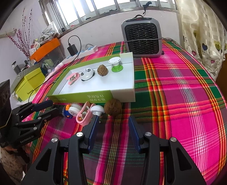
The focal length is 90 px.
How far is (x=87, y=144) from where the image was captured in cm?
6.9

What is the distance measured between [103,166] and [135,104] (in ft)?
0.379

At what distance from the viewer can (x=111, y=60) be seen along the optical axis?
221 mm

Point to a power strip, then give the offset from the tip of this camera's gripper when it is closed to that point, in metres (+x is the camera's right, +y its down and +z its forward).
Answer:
(85, 51), offset (-0.154, -0.279, 0.295)

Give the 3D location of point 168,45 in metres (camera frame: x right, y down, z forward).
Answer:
(0.249, -0.222, 0.290)

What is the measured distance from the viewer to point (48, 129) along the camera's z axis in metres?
0.167

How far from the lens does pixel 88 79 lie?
24.7 cm

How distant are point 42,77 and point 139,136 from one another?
0.632 m

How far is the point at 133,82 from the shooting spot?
0.449 feet

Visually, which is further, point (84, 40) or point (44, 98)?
point (84, 40)

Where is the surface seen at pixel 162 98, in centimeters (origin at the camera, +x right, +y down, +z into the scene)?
(9.0, 0.5, 14.1)

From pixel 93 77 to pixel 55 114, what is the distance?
151mm

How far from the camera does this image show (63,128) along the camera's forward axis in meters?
0.159

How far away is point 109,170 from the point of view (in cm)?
8.9

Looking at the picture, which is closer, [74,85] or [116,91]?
[116,91]

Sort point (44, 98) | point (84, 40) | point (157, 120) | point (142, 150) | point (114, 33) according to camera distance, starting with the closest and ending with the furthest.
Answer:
1. point (142, 150)
2. point (157, 120)
3. point (44, 98)
4. point (114, 33)
5. point (84, 40)

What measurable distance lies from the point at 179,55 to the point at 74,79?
37.8 cm

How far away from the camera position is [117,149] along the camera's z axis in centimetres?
10.9

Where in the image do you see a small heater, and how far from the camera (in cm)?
(142, 38), 19.8 cm
